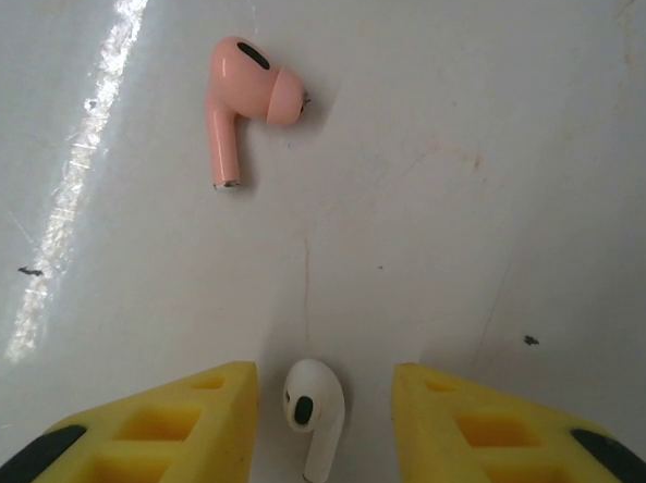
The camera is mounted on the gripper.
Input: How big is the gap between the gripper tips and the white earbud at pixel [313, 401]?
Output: roughly 0.005 m
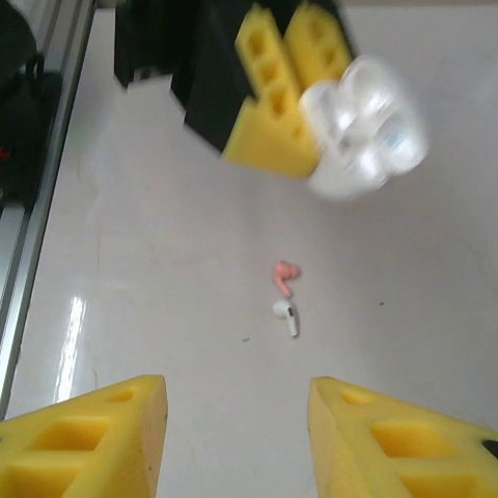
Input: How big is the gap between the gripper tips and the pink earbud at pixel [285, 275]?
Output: roughly 0.271 m
